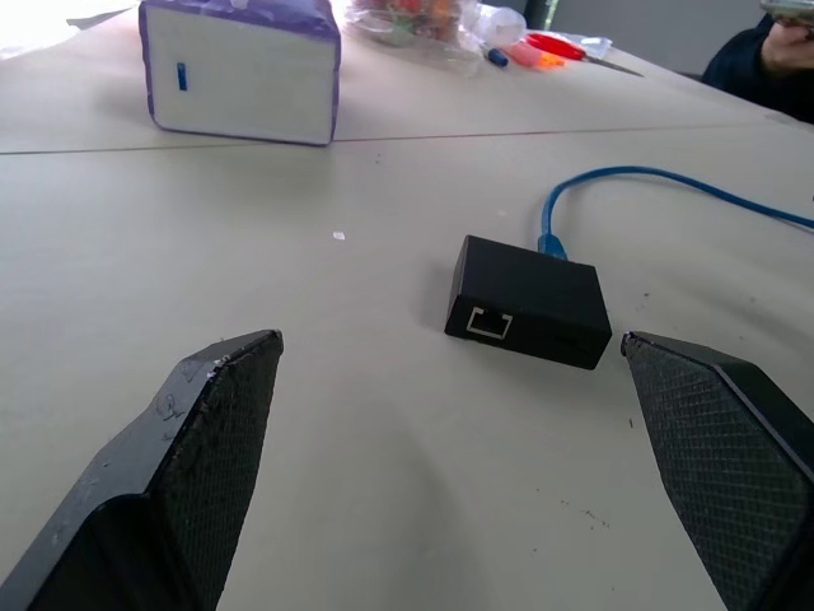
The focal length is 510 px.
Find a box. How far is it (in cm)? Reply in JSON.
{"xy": [527, 302], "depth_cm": 17.7}
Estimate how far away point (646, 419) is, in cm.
9.5
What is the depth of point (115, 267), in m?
0.17
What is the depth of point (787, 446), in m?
0.06
